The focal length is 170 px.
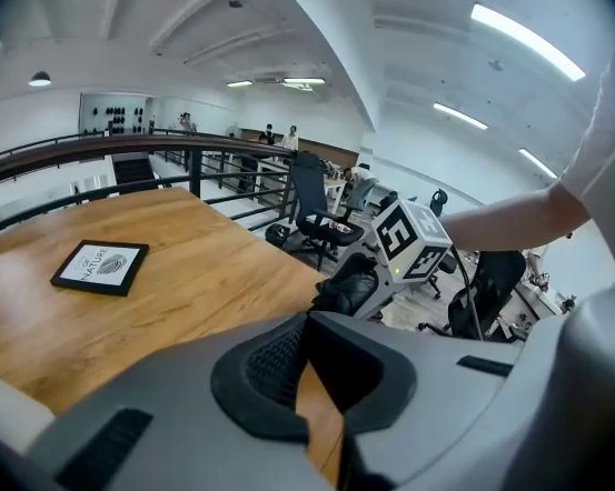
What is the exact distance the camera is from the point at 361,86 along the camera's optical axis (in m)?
1.942

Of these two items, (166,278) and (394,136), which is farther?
(394,136)

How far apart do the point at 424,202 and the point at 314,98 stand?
487.0cm

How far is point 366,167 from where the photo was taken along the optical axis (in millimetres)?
4704

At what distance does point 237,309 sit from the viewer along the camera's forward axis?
0.934ft

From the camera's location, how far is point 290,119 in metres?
4.918

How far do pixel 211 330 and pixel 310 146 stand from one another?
19.976 feet

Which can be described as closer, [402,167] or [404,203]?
[404,203]

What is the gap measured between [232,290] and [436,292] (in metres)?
2.538

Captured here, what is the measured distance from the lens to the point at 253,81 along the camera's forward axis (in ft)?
12.235

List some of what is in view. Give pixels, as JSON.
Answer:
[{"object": "umbrella", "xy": [348, 284]}]

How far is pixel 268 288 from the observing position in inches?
13.95

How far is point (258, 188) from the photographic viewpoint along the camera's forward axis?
95.67 inches

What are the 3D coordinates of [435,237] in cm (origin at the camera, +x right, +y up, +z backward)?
(14.3, 0.7, -16.2)

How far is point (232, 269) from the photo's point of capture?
14.46 inches

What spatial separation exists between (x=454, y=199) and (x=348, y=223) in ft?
15.322

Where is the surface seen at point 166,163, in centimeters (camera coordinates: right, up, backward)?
(-387.0, 218.8, -340.8)

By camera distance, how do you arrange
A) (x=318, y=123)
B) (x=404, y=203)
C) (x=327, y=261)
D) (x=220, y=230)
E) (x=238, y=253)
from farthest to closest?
(x=318, y=123)
(x=327, y=261)
(x=220, y=230)
(x=238, y=253)
(x=404, y=203)
